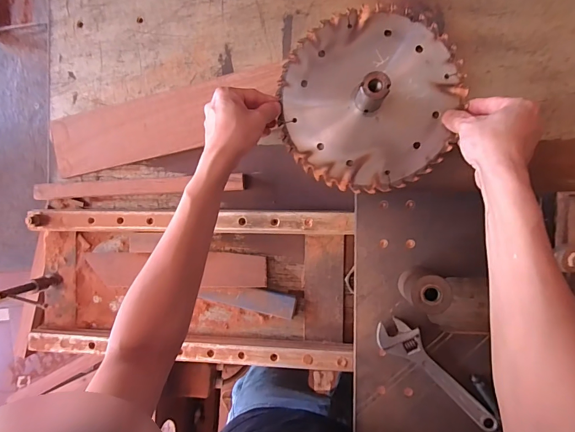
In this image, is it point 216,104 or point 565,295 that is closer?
point 565,295

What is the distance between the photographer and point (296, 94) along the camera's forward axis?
49.0 centimetres

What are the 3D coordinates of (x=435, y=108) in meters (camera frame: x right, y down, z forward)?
(0.189, -0.139, 0.480)

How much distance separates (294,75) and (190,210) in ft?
0.786

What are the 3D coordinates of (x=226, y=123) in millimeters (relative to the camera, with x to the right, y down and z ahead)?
(-72, -107, 412)

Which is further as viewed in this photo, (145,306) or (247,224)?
(247,224)

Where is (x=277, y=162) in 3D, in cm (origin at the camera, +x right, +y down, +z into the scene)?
(-1.8, -8.6, 57.5)

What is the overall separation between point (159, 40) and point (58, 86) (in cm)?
19.5

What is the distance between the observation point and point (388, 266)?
513mm

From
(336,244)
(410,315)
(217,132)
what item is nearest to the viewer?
(217,132)

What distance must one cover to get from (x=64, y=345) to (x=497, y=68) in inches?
31.43

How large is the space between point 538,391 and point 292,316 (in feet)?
1.061

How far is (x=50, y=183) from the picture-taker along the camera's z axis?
0.585 meters

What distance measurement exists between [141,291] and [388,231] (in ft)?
1.095

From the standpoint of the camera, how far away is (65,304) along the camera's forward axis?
23.19 inches

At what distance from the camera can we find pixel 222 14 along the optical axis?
574mm

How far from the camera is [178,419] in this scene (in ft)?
3.238

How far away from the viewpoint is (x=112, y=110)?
587 mm

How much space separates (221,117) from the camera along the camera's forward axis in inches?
16.45

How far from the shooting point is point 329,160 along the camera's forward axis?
0.490 metres

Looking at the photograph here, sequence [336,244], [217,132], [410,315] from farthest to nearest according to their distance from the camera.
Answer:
[336,244], [410,315], [217,132]

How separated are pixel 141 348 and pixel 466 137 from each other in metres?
0.412
